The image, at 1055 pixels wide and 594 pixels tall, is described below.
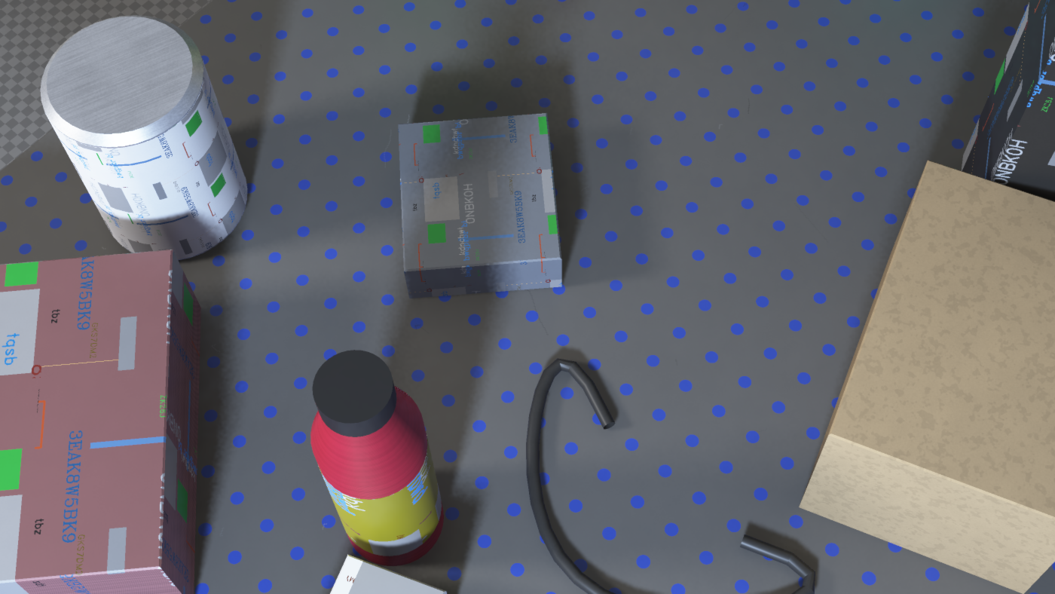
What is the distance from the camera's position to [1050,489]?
1.868 ft

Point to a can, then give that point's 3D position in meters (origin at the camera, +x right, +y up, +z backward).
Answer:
(146, 134), at (-0.169, 0.072, -0.636)

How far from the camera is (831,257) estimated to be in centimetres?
72.1

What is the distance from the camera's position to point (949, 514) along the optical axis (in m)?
0.599

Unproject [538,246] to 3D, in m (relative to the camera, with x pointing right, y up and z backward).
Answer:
(0.005, 0.025, -0.695)

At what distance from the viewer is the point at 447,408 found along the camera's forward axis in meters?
0.687

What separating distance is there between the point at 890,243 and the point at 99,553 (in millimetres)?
405

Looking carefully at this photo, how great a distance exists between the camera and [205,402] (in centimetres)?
69.2

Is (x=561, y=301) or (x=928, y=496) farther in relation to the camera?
(x=561, y=301)

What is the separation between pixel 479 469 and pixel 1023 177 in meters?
0.279

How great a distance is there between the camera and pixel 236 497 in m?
0.669

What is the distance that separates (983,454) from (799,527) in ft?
0.348

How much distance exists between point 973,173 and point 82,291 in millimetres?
427

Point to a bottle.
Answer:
(375,460)

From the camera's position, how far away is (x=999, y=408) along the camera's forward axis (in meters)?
0.586

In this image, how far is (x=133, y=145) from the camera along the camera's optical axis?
63.6 cm

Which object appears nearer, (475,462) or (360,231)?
(475,462)

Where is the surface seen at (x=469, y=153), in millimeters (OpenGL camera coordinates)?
(-29, 72, -721)
